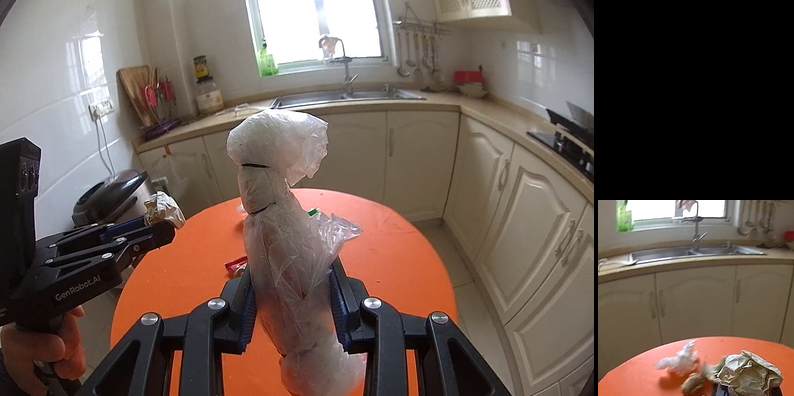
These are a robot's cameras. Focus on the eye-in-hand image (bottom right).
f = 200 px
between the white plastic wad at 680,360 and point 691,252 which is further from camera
Looks like point 691,252.
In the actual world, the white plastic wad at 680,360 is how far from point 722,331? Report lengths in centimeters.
Estimated: 83.9 centimeters.
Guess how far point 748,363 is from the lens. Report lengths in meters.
Approximately 0.124 meters.
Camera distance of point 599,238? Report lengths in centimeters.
About 132.1 centimeters.
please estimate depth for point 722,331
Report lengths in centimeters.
Somewhere near 123.8 centimeters.
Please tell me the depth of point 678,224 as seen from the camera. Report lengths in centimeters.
About 151.7 centimeters from the camera.
